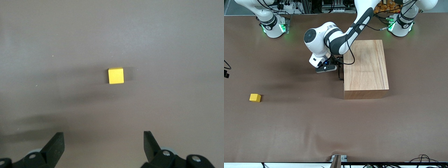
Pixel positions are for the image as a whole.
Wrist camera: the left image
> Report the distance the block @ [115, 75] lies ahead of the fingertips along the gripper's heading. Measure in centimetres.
31.1 centimetres
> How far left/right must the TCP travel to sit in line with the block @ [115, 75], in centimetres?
right: 2.5 centimetres
